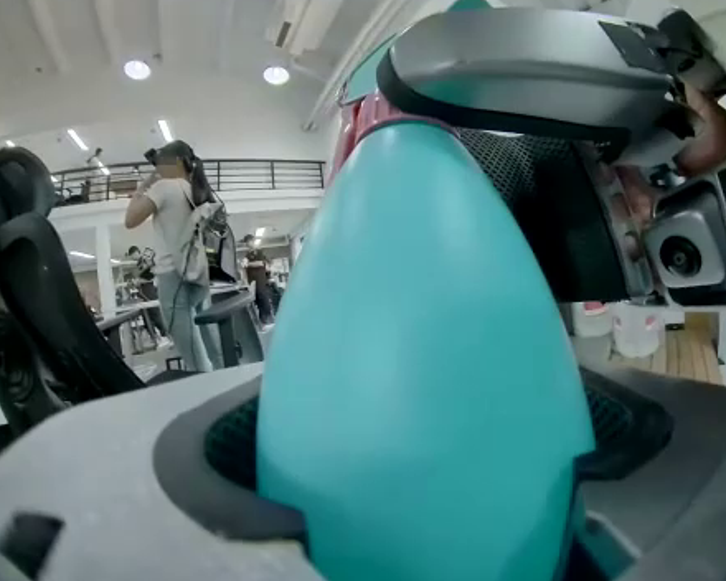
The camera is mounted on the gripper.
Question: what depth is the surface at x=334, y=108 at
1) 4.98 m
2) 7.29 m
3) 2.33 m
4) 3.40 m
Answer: 1

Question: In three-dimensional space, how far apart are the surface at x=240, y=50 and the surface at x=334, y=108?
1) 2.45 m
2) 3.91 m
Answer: 1

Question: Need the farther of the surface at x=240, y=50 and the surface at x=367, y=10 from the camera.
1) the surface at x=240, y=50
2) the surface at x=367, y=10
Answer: 1

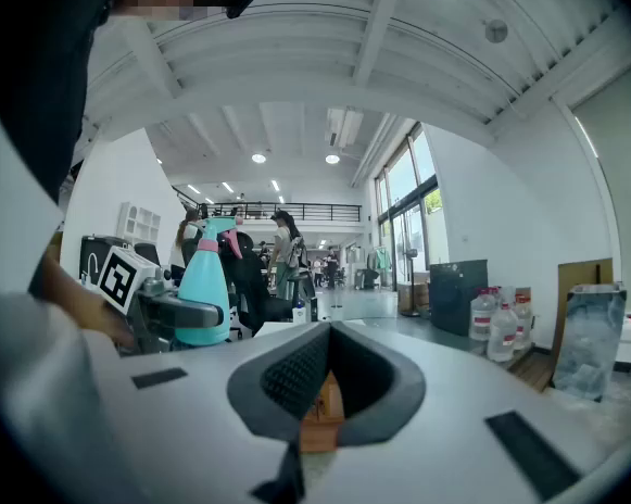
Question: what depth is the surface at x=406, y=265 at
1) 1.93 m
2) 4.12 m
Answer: 2

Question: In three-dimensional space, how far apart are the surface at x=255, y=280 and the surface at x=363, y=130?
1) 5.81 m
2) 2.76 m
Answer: 1

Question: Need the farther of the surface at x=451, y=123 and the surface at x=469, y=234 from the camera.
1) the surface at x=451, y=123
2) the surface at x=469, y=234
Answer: 2

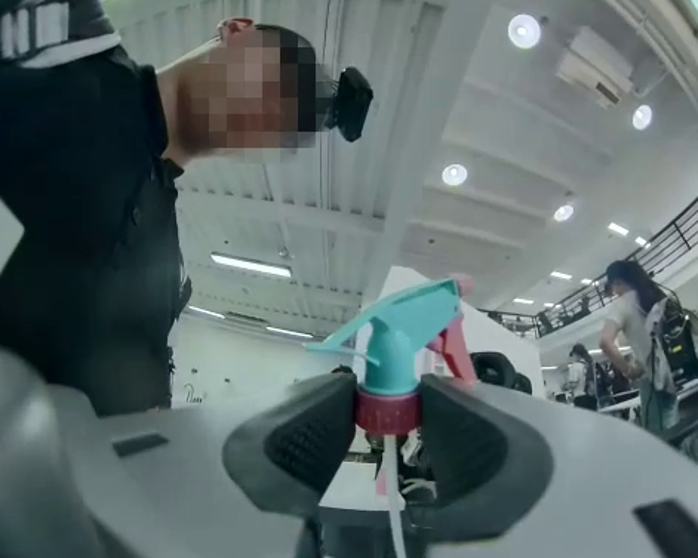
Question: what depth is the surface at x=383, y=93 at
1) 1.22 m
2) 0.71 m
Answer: 1

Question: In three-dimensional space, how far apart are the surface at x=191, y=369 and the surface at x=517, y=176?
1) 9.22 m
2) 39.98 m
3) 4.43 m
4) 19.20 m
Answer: 1

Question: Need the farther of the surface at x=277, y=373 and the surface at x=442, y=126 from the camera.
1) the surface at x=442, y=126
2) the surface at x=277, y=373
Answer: 2

